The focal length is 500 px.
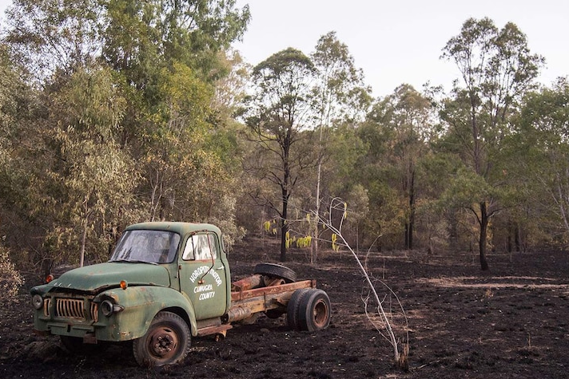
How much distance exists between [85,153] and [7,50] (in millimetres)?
7384

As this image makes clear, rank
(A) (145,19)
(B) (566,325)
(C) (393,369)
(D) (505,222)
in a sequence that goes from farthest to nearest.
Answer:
(D) (505,222) > (A) (145,19) > (B) (566,325) > (C) (393,369)

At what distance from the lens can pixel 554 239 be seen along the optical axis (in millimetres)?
25733

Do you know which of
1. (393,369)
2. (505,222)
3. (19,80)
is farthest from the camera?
(505,222)

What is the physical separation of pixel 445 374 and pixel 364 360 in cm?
138

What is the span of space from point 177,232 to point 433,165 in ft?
96.9

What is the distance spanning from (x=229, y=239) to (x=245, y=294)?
12.1 meters

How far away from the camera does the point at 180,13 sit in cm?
2382

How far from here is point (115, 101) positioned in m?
14.7

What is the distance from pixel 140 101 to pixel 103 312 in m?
13.6

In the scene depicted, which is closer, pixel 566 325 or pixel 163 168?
pixel 566 325

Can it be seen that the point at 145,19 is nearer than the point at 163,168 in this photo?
No

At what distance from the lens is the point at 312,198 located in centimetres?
3456

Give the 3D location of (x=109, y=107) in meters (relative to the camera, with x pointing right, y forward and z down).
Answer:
(-4.93, 14.15, -2.32)

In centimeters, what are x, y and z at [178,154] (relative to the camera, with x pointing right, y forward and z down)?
(-366, 1742, -122)

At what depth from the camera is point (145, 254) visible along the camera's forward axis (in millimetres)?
8101

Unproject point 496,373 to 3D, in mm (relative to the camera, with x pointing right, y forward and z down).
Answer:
(3030, 7199, 2635)

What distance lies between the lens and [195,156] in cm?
1802

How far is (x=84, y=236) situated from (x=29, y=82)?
8.75 metres

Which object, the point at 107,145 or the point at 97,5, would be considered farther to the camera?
the point at 97,5

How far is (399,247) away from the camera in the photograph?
47.2 m

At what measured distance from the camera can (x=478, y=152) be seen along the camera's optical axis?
26.9 metres

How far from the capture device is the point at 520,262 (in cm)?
3320
